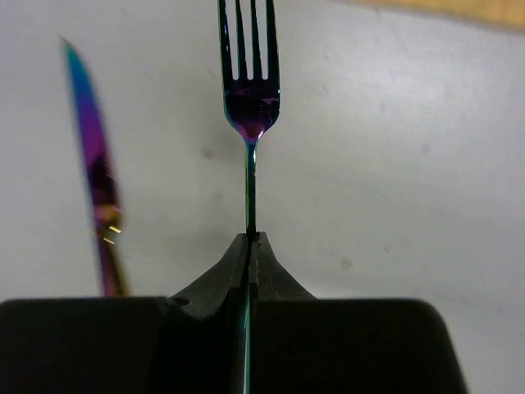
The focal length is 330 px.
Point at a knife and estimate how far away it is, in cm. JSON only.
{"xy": [94, 164], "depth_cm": 20.3}
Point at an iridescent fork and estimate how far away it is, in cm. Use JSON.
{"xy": [250, 98], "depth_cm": 13.8}
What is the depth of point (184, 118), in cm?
19.6
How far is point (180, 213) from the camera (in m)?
0.203
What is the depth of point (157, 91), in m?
0.195
